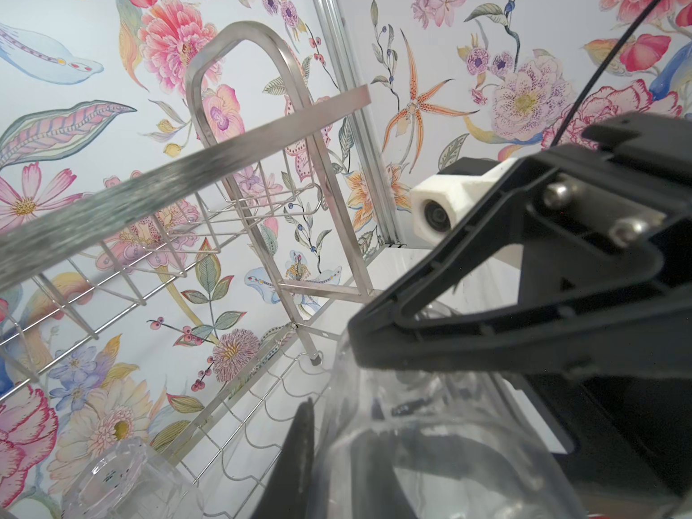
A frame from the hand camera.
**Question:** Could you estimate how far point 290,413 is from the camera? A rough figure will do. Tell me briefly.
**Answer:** 0.41m, roughly.

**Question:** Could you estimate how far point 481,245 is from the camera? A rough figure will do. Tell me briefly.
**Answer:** 0.09m, roughly.

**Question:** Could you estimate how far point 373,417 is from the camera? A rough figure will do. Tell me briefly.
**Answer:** 0.08m, roughly.

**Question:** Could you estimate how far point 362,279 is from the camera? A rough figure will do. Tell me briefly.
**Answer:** 0.31m, roughly.

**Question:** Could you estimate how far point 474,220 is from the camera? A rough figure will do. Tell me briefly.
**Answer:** 0.09m, roughly.

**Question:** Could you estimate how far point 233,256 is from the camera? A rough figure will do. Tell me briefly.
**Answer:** 0.53m, roughly.

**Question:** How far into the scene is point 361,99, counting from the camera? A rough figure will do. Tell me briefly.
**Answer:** 0.20m or so.

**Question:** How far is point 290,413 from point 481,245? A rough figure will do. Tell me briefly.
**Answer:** Estimated: 0.39m.

